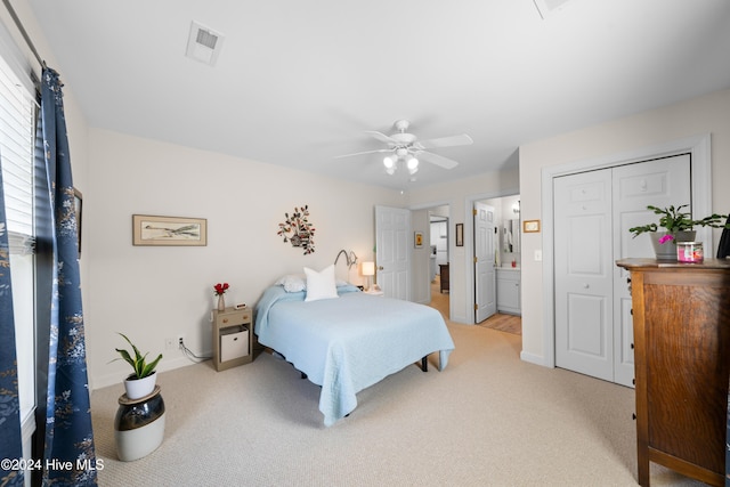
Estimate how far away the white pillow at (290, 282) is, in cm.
334.8
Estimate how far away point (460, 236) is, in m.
4.590
